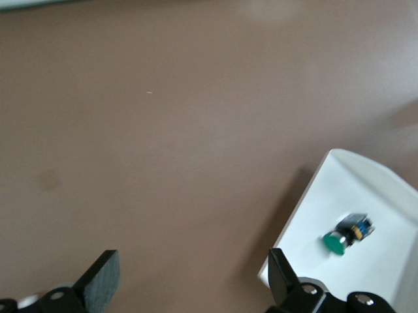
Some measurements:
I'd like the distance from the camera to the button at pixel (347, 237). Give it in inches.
18.0 in
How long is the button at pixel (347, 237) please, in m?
0.101 m
